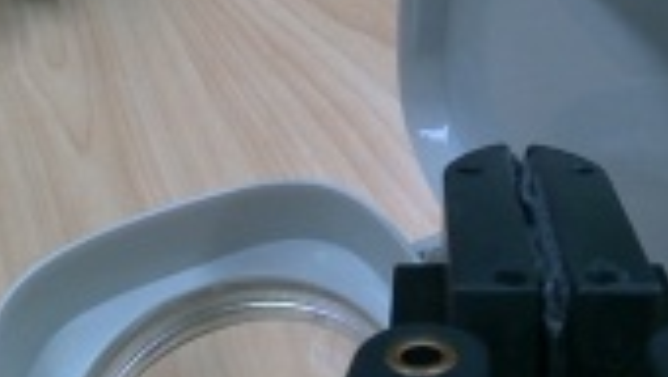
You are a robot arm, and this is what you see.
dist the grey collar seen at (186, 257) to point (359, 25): 0.210 meters.
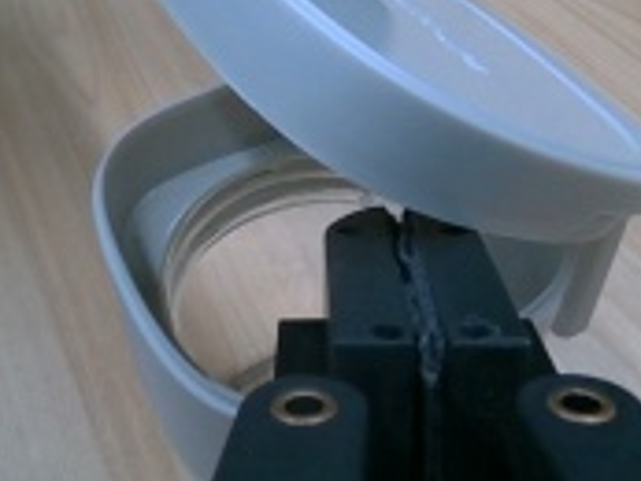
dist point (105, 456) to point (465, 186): 0.161 meters.
